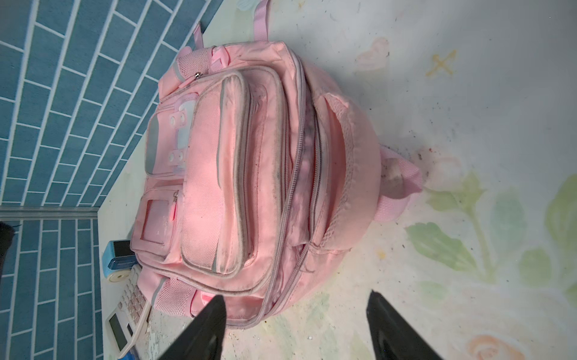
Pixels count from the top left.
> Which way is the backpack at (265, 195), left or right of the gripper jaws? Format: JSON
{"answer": "left"}
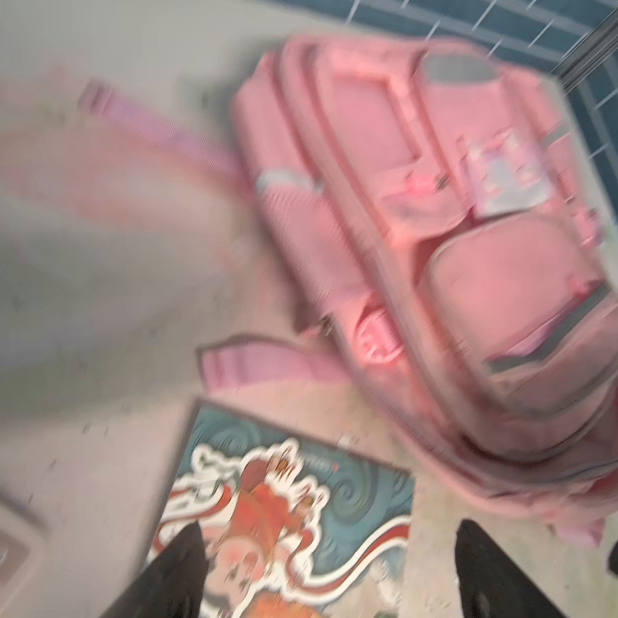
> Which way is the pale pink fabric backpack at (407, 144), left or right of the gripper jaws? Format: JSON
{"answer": "right"}
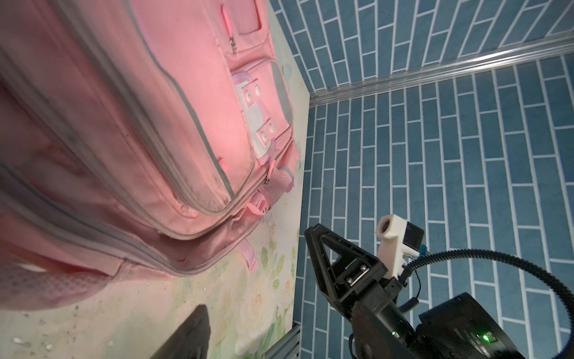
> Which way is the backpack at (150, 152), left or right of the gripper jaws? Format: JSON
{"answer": "left"}
